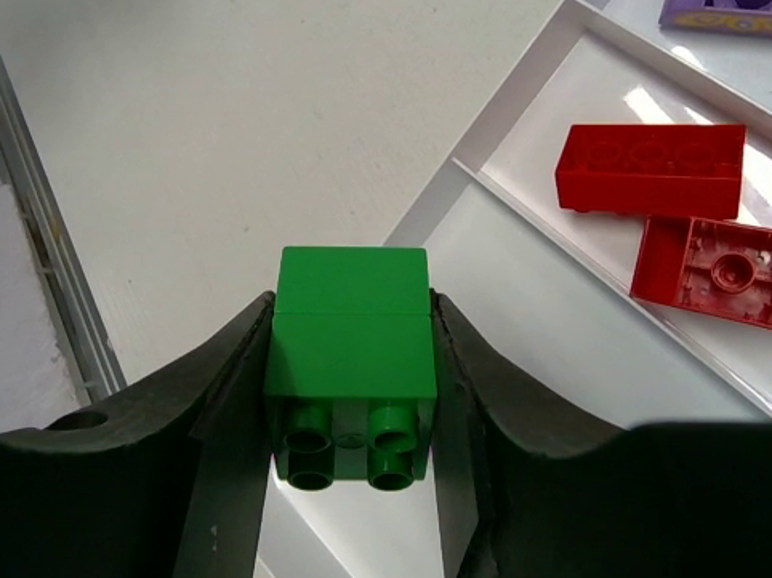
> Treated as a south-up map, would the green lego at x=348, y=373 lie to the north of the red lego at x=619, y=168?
yes
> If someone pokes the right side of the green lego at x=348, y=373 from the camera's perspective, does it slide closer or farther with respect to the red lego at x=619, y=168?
farther
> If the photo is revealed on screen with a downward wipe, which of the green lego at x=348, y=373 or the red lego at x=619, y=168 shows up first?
the red lego
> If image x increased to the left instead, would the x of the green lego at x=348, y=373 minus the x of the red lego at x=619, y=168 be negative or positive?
positive
